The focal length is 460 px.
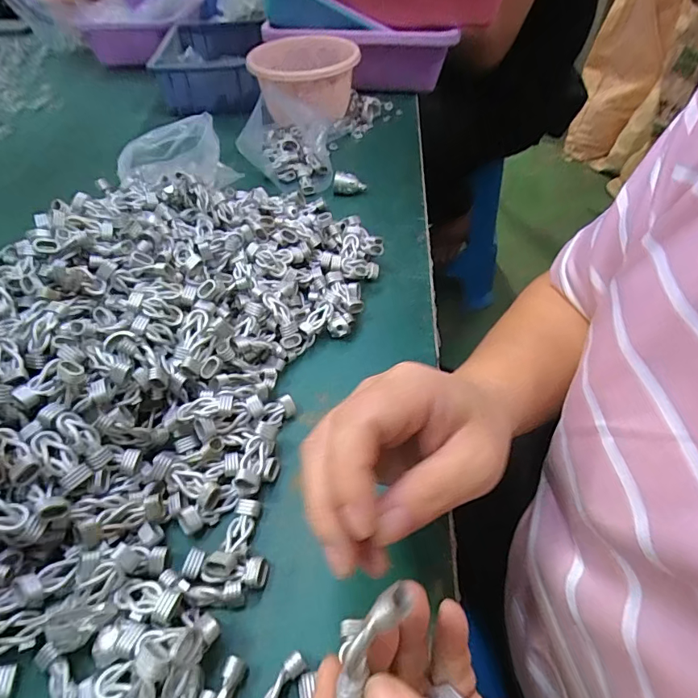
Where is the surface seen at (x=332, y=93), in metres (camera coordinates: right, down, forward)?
(-0.021, -0.322, 0.578)

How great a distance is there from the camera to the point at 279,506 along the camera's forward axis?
0.283 metres

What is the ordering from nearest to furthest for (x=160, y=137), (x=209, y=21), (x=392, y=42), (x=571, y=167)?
1. (x=160, y=137)
2. (x=392, y=42)
3. (x=209, y=21)
4. (x=571, y=167)

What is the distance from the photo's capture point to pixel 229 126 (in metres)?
0.685

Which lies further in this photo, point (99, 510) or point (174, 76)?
point (174, 76)

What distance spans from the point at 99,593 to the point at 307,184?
0.450 metres

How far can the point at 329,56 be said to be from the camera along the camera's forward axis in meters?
0.624

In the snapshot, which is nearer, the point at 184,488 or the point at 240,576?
the point at 240,576

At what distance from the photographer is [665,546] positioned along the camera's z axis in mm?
193

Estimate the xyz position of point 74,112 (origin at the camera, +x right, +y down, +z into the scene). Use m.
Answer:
(-0.432, -0.372, 0.721)

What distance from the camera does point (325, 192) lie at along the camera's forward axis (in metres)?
0.525

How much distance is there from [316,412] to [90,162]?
0.557 meters

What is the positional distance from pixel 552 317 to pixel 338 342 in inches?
6.31

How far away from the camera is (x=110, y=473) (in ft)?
0.898

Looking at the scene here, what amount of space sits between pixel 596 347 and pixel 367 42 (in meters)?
0.550

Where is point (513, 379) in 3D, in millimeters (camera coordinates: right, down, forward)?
(92, 17, 257)

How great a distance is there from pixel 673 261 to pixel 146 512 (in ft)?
0.979

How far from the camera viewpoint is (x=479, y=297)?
140.5cm

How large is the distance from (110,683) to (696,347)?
0.304m

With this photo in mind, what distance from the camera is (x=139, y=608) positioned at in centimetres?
23.0

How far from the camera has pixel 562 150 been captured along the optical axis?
5.825 ft

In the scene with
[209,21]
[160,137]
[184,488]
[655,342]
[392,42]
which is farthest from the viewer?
[209,21]

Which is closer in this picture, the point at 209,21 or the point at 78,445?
the point at 78,445
